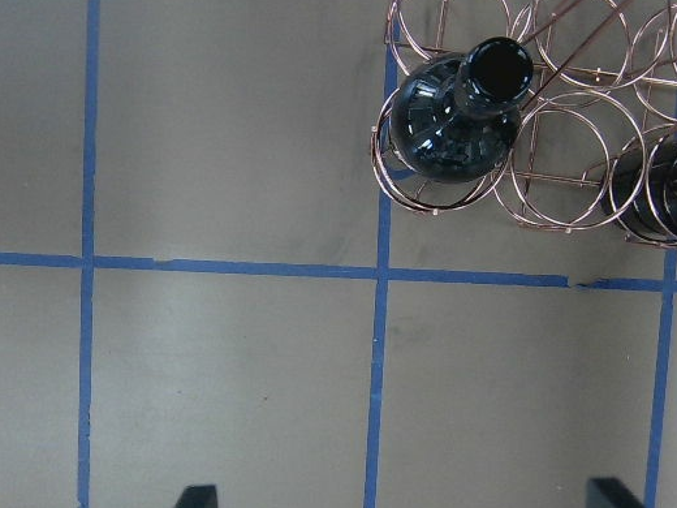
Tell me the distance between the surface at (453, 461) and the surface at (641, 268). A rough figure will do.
roughly 22 centimetres

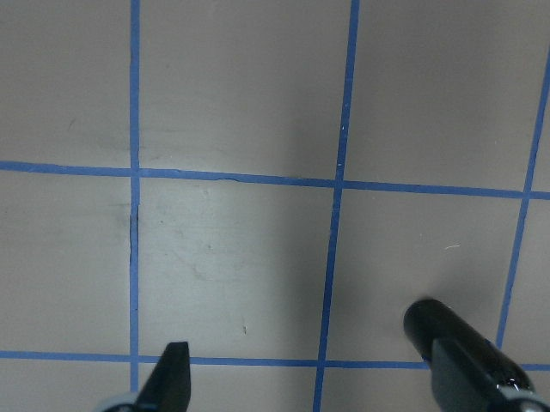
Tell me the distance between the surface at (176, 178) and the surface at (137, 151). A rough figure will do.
roughly 5 centimetres

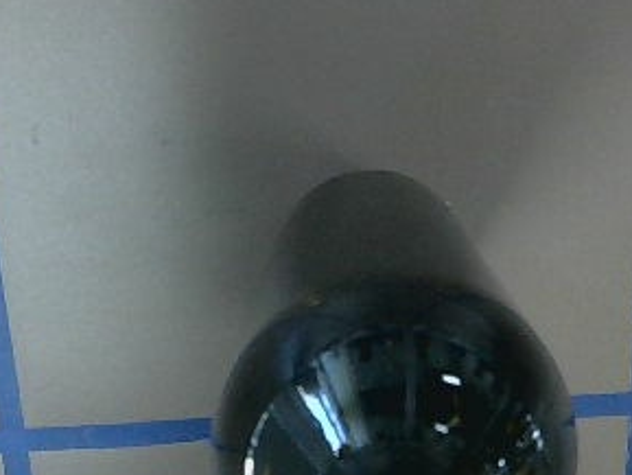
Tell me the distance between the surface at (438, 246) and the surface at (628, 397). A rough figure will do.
roughly 17 centimetres

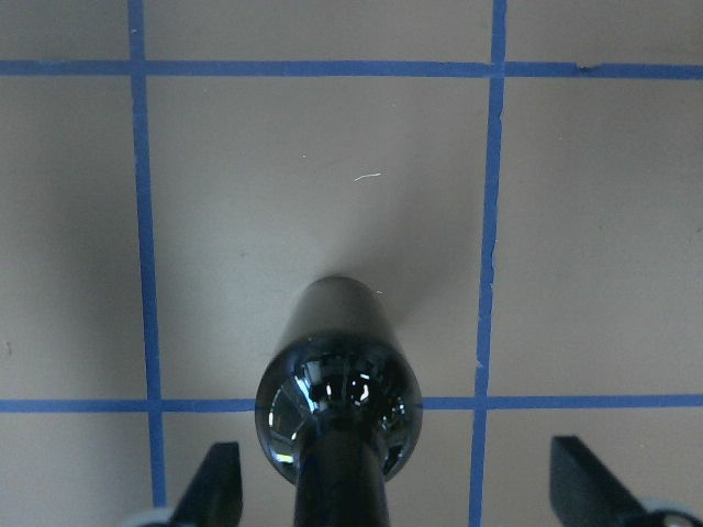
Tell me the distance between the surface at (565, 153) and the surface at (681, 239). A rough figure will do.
roughly 11 centimetres

